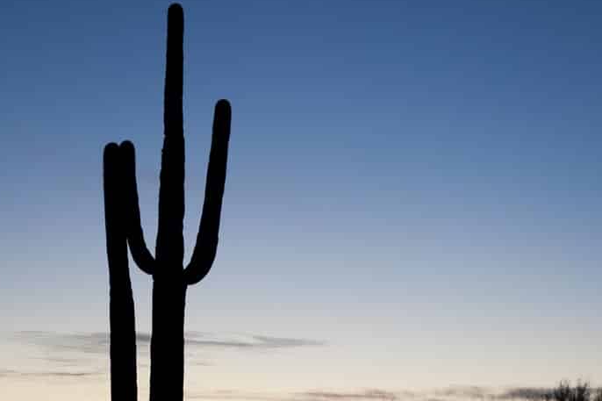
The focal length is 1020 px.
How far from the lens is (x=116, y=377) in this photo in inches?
449

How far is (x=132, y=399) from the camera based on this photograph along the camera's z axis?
11483mm

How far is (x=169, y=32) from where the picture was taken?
13.2 metres

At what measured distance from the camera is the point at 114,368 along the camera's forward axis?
1142 cm
